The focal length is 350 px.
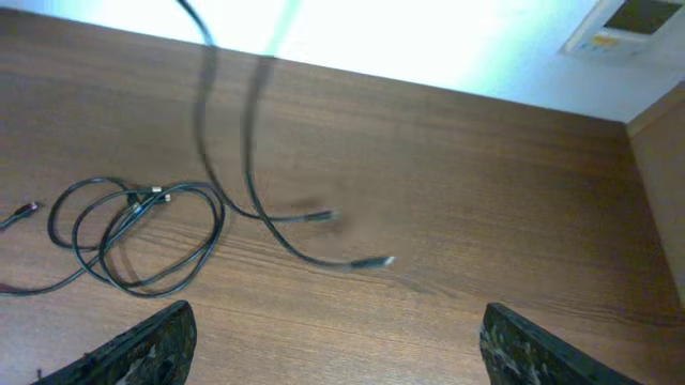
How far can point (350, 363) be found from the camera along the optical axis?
1.515 feet

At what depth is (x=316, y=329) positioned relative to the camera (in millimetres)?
476

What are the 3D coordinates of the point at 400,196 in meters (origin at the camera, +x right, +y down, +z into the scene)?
(0.104, 0.008, 0.589)

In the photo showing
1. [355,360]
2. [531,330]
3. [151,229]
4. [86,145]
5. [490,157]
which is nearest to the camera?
[531,330]

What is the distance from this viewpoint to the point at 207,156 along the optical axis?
0.58m

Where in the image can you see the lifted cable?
(280, 235)

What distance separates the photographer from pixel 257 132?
0.62 m

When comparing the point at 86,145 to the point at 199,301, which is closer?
the point at 199,301

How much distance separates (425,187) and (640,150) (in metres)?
0.47

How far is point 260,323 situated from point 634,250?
63.0cm

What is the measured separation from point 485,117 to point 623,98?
27.1cm

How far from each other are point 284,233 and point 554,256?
17.47 inches

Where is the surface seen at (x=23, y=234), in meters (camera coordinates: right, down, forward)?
(-0.453, 0.062, 0.492)

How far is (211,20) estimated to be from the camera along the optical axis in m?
0.65

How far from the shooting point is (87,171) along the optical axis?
1.799 feet

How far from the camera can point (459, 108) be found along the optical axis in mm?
700

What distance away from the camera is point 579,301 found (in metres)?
0.54

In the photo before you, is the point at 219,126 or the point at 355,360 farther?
the point at 219,126
